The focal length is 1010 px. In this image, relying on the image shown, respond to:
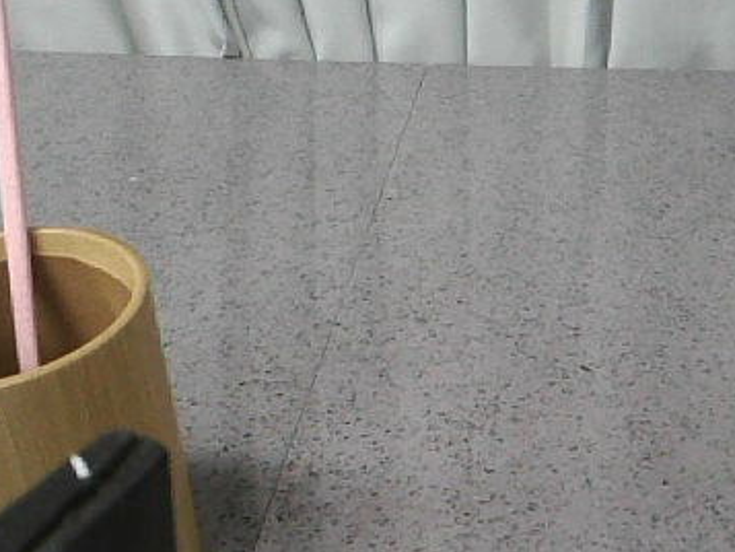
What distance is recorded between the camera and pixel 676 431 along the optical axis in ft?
1.397

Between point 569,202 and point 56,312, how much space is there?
329 mm

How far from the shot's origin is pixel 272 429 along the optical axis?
446 mm

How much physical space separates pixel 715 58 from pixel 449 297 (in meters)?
0.358

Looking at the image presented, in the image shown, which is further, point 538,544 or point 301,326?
point 301,326

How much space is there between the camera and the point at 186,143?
0.685 meters

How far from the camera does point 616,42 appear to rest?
2.440 ft

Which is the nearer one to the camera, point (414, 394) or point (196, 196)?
point (414, 394)

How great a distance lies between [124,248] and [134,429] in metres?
0.058

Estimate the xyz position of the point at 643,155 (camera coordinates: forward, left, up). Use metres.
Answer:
(0.634, -0.176, 0.077)

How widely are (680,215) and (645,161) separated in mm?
68

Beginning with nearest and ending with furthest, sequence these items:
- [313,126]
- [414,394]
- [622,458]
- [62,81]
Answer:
1. [622,458]
2. [414,394]
3. [313,126]
4. [62,81]

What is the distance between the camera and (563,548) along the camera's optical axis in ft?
1.245

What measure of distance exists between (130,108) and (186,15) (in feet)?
0.347

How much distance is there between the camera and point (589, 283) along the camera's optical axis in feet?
1.704

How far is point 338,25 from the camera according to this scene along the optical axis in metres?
0.775

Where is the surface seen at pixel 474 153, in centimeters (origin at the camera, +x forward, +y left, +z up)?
(65.0, -6.9, 7.9)

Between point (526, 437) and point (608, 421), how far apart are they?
0.037m

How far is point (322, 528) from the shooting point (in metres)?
0.398

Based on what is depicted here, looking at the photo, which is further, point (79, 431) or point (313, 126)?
point (313, 126)

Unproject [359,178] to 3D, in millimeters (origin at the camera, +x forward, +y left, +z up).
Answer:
(630, 5, 61)

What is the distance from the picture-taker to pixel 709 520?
1.261 ft

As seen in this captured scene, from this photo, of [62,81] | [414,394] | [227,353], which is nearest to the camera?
[414,394]
